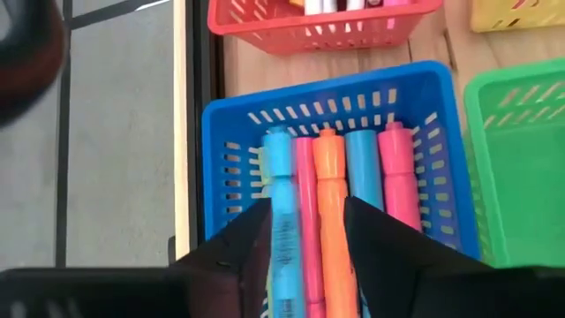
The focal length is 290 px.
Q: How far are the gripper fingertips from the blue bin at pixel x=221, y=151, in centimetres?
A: 6.4 centimetres.
